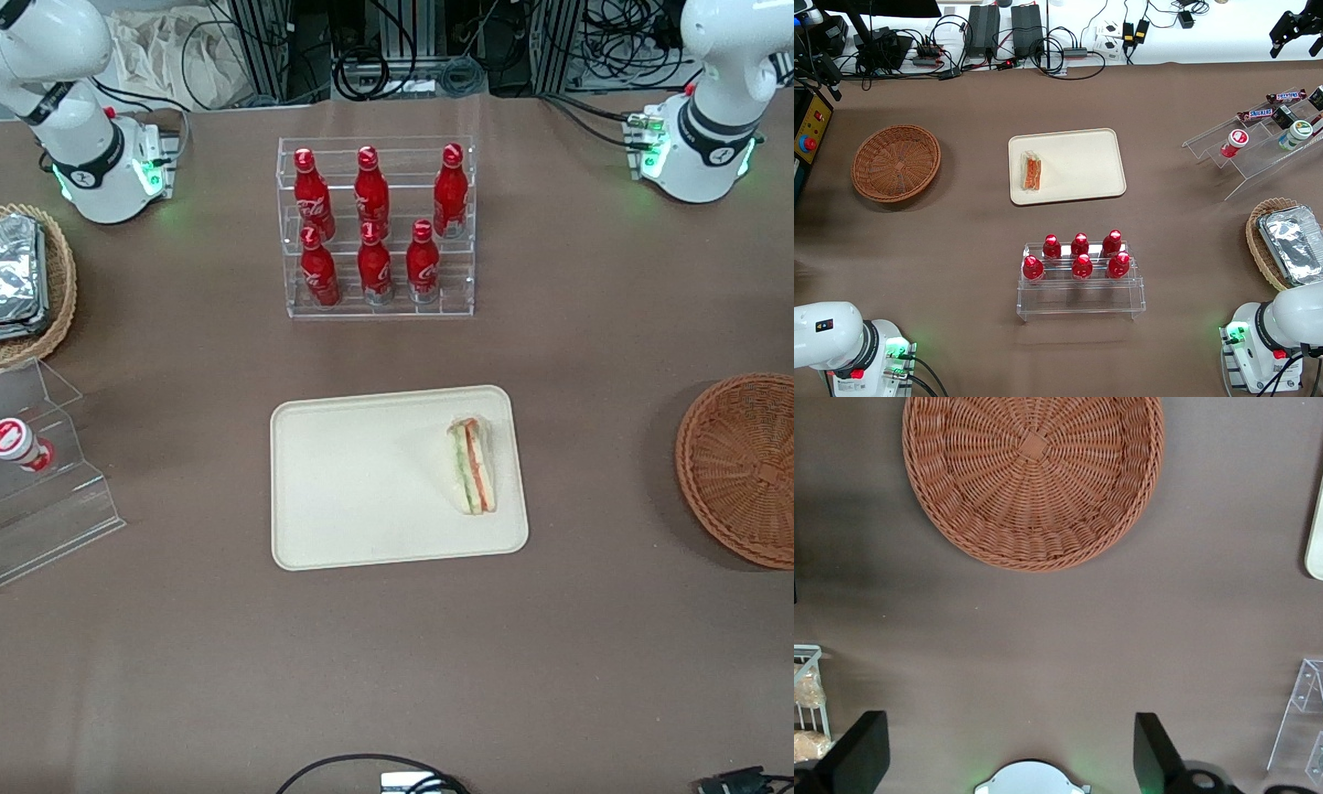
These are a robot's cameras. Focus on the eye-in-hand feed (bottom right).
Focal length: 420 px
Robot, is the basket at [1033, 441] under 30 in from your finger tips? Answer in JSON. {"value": true}
